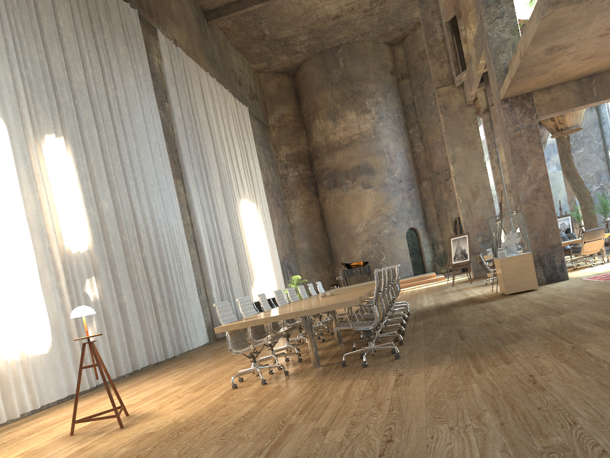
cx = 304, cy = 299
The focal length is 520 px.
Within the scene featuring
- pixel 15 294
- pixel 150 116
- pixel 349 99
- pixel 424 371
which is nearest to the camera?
pixel 424 371

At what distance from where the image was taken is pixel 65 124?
9.41 metres

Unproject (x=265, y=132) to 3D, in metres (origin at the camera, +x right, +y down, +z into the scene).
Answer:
(-1.86, -7.87, 24.59)

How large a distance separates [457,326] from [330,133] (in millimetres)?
19497

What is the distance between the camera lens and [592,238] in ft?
40.6

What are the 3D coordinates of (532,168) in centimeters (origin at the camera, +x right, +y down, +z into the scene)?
(460, -266, 1060)

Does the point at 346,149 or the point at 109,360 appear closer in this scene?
the point at 109,360

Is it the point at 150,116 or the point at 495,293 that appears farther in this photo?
the point at 150,116

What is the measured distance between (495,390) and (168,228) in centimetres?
1024

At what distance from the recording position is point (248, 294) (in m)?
17.1

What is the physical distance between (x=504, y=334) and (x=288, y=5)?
18468 millimetres

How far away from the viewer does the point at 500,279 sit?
33.9 feet

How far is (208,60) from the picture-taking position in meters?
18.6

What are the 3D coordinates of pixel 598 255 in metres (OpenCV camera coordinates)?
(9.16, -1.38, 16.30)

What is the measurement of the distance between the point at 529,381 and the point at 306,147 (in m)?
24.5

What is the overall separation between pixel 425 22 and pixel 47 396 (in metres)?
16.4

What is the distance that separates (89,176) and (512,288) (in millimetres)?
8243

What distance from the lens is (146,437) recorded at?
458cm

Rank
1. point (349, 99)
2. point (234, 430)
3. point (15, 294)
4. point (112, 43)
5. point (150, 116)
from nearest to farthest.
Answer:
point (234, 430)
point (15, 294)
point (112, 43)
point (150, 116)
point (349, 99)

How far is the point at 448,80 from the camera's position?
687 inches

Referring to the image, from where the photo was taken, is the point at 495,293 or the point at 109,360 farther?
the point at 495,293

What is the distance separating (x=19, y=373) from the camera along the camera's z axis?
7.28 meters

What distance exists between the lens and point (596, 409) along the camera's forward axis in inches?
114
